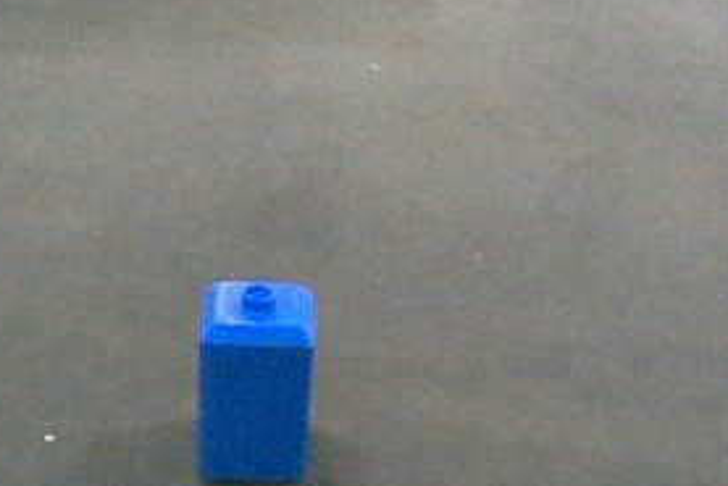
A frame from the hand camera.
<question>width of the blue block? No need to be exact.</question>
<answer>2 in</answer>
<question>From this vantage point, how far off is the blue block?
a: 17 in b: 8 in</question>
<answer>a</answer>
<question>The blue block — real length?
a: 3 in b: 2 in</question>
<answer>a</answer>
